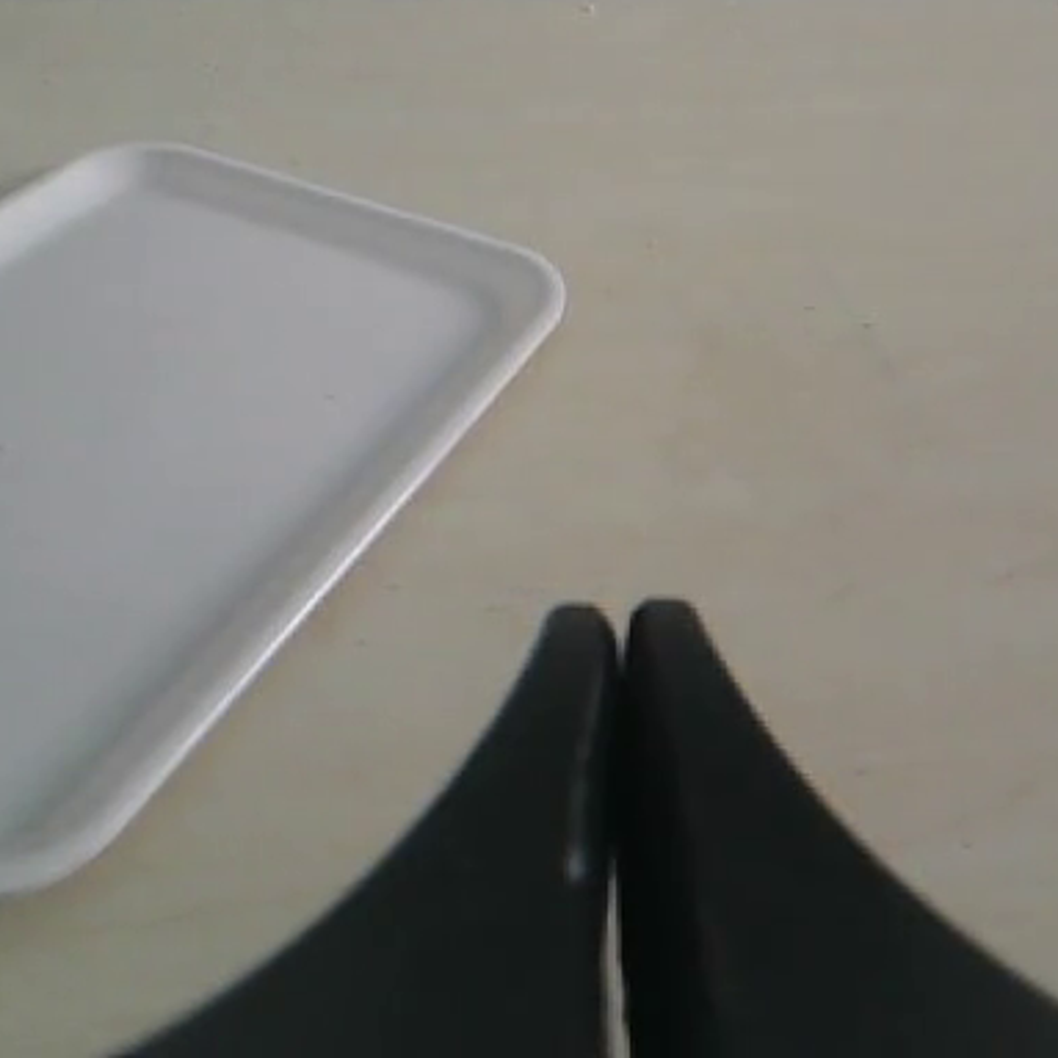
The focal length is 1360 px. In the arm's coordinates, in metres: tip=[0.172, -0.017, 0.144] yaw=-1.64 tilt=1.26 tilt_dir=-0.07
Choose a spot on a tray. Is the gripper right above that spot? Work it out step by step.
Tray: pixel (89, 482)
Going straight down, the gripper lands: below the image
Gap right in the image ≈ -0.137 m
Gap up in the image ≈ 0.189 m
Image right, in the arm's axes = (cos(yaw), sin(yaw)) = (cos(-1.64), sin(-1.64)) = (-0.069, -0.998)
Image up, in the arm's axes = (-sin(yaw), cos(yaw)) = (0.998, -0.069)
Move = gap right × image right + gap up × image up = -0.137 × (-0.069, -0.998) + 0.189 × (0.998, -0.069) = (0.198, 0.124) m
Goal = tip + move = (0.172, -0.017) + (0.198, 0.124) = (0.370, 0.107) m
Distance to move = √(0.198² + 0.124²) = 0.234 m
Lined up (within 0.02 m)? 0.234 ≥ 0.02, so no
